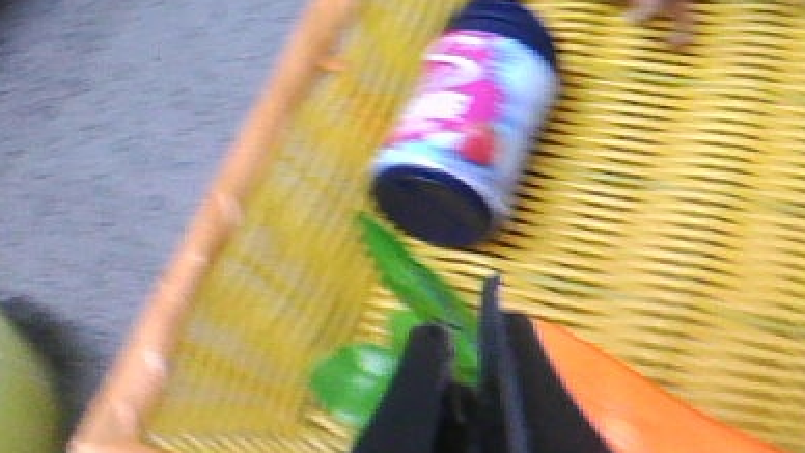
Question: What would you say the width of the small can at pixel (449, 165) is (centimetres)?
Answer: 4.3 centimetres

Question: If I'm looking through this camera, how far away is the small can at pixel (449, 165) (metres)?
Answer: 0.319 metres

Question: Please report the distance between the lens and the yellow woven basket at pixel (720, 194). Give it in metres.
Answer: 0.361 metres

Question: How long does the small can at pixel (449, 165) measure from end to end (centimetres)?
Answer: 8.7 centimetres

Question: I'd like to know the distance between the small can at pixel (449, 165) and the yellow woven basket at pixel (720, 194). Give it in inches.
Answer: 4.2 inches

